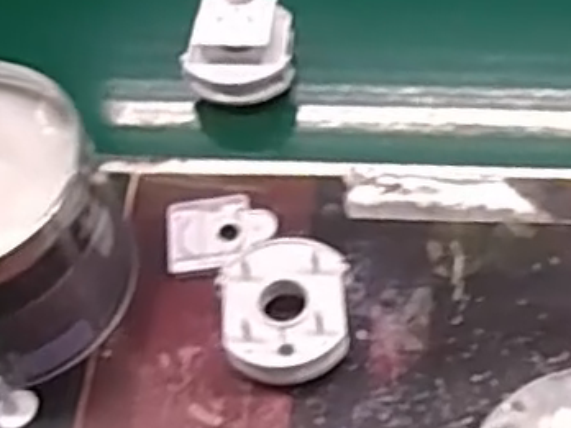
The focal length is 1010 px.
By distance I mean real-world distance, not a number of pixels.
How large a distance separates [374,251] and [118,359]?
0.141 m

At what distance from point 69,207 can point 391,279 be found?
166mm

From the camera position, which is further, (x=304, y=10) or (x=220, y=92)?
(x=304, y=10)

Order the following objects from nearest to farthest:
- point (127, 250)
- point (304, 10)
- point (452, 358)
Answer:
1. point (452, 358)
2. point (127, 250)
3. point (304, 10)

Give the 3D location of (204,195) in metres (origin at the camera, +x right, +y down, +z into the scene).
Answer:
(-0.044, -0.010, 0.558)

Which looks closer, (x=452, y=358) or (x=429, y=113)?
(x=452, y=358)

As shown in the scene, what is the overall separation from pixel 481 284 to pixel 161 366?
0.547ft

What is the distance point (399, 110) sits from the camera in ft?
1.935

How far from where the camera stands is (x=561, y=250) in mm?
517

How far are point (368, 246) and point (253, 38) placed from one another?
14.6cm

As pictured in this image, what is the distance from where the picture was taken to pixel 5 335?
485mm

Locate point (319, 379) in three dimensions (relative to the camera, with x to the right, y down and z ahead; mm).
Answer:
(17, 81, 491)

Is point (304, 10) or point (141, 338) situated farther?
point (304, 10)

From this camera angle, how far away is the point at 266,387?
495 mm

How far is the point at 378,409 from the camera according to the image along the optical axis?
1.573ft

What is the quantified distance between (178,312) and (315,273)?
0.267 ft

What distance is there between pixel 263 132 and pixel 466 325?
194mm

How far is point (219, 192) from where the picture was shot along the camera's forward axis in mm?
559

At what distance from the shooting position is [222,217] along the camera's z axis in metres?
0.547

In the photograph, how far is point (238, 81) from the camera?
59.5 centimetres

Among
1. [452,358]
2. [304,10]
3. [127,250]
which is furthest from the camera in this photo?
[304,10]

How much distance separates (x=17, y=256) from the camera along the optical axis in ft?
1.456

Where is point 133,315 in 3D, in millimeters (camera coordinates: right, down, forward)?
(-78, 52, 528)
